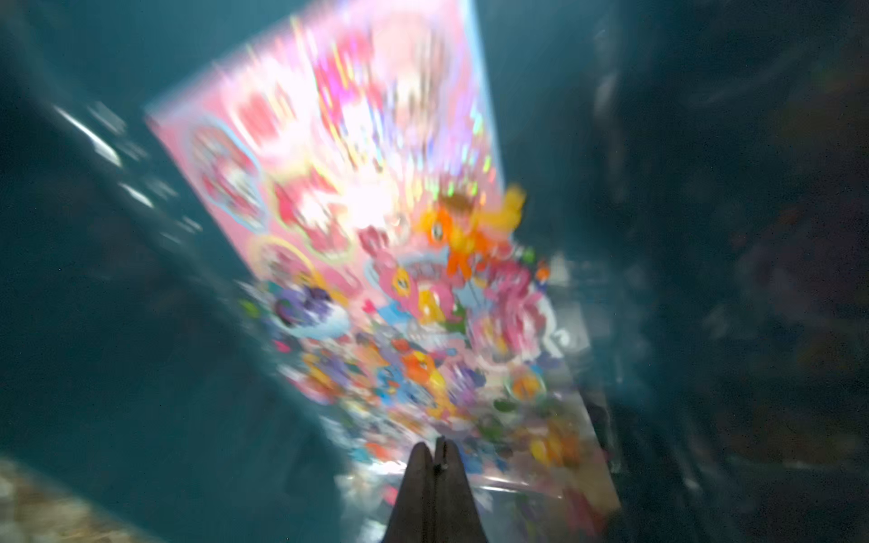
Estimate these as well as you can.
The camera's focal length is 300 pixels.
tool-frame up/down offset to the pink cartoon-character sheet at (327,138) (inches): up by 3.3
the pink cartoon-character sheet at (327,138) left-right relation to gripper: left
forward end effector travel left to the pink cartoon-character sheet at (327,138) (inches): 0.5
